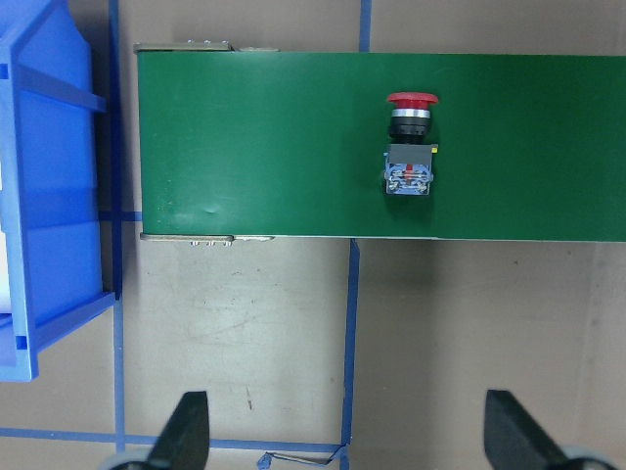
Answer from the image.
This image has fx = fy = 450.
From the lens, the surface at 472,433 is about 475mm away.
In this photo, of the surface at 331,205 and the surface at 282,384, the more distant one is the surface at 282,384.
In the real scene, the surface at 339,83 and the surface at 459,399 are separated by 336mm, point to point.
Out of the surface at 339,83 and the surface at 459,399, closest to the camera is the surface at 339,83.
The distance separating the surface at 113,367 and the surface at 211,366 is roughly 103mm.
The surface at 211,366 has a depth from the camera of 473mm.
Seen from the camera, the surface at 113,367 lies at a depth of 475mm.
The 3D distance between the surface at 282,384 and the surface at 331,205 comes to 208mm.
